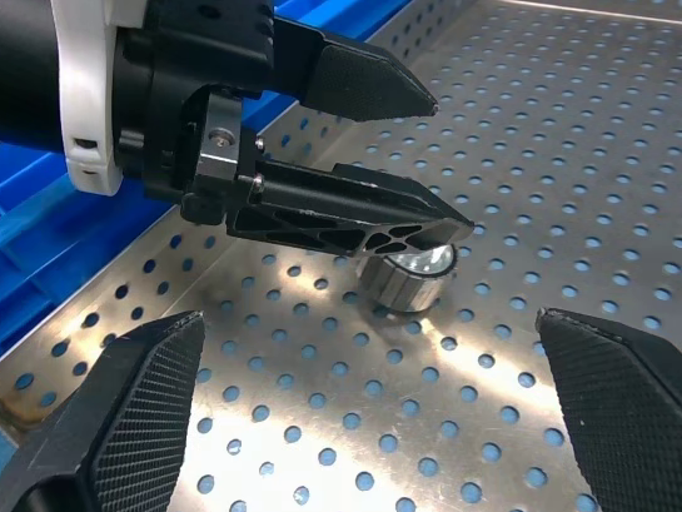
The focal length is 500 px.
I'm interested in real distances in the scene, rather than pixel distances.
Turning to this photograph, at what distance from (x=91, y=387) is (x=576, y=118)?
294 mm

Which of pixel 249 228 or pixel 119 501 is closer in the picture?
pixel 119 501

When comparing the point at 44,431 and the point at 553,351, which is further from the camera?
the point at 553,351

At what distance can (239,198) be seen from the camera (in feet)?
0.426

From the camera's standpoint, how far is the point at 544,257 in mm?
222

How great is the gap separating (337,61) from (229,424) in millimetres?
138

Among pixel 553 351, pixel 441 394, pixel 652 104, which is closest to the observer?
pixel 553 351

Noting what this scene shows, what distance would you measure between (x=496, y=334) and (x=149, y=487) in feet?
0.511

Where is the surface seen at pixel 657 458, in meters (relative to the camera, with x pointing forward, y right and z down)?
(0.067, 0.043, 0.027)

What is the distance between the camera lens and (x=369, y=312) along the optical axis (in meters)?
0.207

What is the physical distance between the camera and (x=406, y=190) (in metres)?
0.155

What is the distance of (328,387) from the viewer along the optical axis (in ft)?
0.611

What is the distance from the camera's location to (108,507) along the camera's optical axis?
5.7cm

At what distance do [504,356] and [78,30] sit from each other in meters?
0.171

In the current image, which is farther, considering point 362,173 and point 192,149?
point 362,173

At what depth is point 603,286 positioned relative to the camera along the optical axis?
0.688 feet

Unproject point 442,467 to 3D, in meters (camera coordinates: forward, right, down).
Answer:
(0.165, 0.034, 0.071)

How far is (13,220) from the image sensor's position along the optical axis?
6.65 inches

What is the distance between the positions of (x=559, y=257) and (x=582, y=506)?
0.342 ft

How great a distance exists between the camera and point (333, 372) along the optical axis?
19.0 centimetres

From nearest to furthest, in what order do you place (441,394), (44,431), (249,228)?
(44,431) < (249,228) < (441,394)

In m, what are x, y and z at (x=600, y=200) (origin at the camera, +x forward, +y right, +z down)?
(0.242, 0.124, -0.026)

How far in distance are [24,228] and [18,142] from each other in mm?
52
